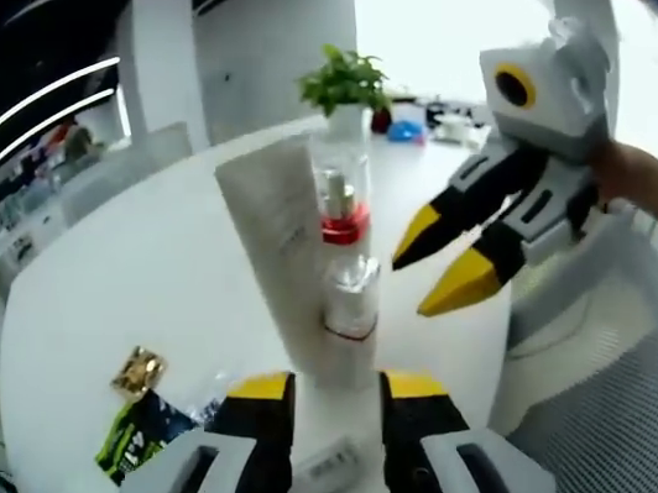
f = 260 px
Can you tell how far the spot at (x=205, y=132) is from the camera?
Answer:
The spot at (x=205, y=132) sits 244.8 cm from the camera.
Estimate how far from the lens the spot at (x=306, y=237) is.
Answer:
The z-distance from the camera to the spot at (x=306, y=237) is 13.0 cm.
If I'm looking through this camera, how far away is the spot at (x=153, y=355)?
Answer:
The scene depth at the spot at (x=153, y=355) is 22.3 cm.
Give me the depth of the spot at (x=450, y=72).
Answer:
By my estimate, the spot at (x=450, y=72) is 157.2 cm from the camera.
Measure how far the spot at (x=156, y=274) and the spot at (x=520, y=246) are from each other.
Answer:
A string stretched from the spot at (x=156, y=274) to the spot at (x=520, y=246) would measure 42.9 cm.
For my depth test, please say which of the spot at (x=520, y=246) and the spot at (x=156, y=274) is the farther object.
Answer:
Between the spot at (x=520, y=246) and the spot at (x=156, y=274), the more distant from the lens is the spot at (x=156, y=274).
